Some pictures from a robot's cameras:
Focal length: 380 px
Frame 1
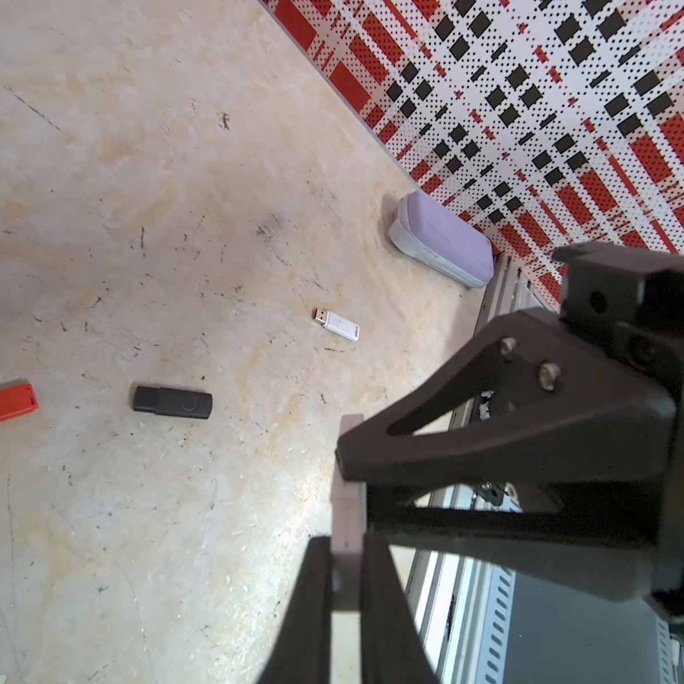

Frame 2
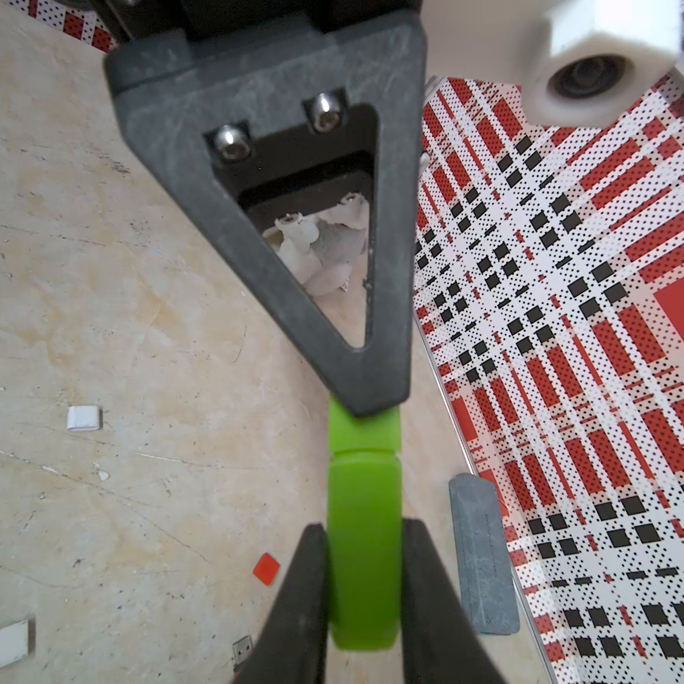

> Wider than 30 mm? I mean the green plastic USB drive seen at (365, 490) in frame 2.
No.
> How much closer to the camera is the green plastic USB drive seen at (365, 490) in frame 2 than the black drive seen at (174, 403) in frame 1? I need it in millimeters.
197 mm.
